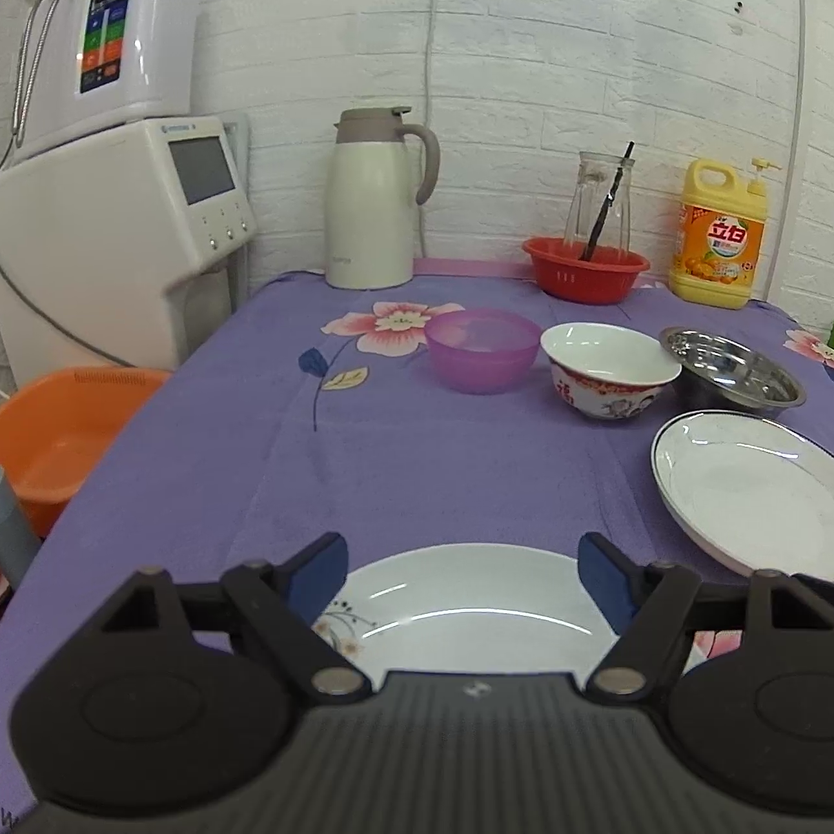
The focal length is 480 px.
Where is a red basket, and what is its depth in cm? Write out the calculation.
Pixel: (603, 279)
Endpoints: (532, 263), (634, 282)
Size in pixels = sqrt((634 - 532)**2 + (282 - 263)**2) = 104 px
Real size ~ 14.2 cm
Distance = focal length * real size / size in pixels = 480 * 14.2 / 104 = 65.5 cm
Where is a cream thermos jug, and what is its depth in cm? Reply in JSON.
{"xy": [370, 208], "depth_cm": 58.2}
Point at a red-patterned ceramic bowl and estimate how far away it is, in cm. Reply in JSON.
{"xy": [643, 369], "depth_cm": 39.1}
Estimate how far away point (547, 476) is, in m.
0.312
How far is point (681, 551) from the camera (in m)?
0.258
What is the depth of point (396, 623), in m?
0.195
